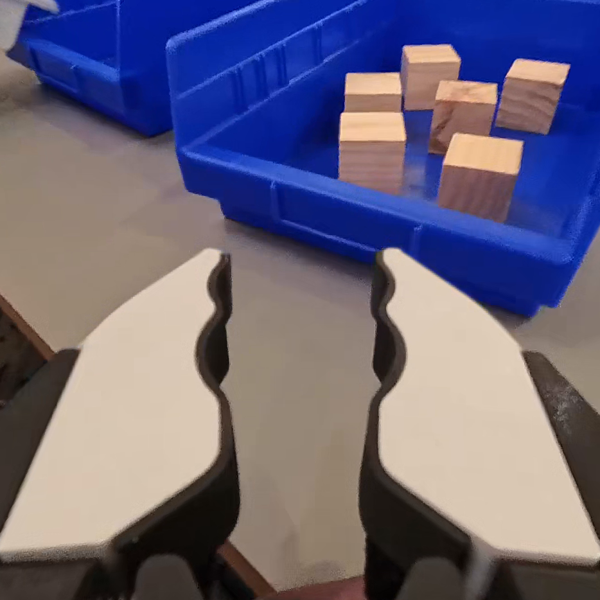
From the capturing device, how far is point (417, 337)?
0.096m

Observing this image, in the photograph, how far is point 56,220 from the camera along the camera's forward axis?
0.325 meters

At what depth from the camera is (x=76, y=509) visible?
6.7 cm

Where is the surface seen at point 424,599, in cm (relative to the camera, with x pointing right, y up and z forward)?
(1.4, -3.2, 5.7)

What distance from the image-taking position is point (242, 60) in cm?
30.0

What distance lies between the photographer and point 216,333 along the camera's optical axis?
10.0 cm

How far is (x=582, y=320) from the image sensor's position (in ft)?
0.808

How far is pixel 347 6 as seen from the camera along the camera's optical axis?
380mm

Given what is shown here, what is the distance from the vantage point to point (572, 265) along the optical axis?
0.654 ft

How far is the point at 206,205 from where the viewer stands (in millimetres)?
331
